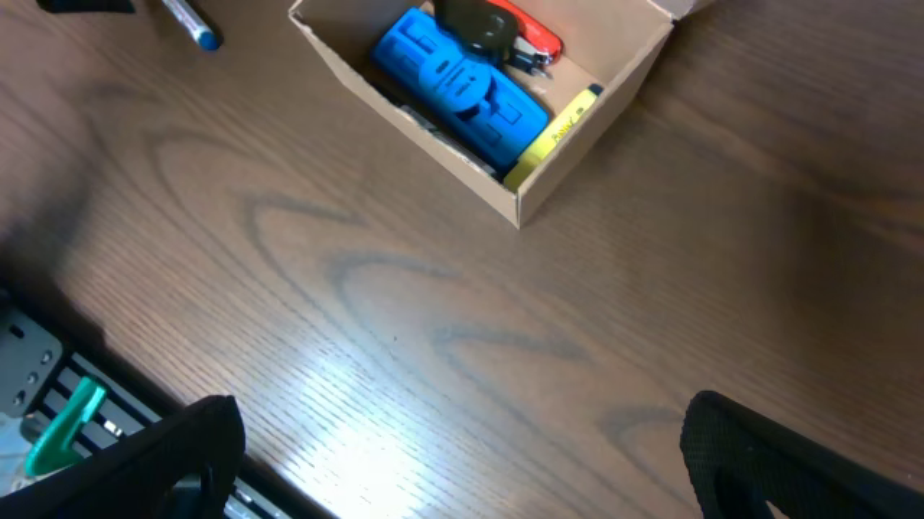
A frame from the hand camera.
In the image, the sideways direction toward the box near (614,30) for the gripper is right.
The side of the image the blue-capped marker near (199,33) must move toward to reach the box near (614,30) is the right.
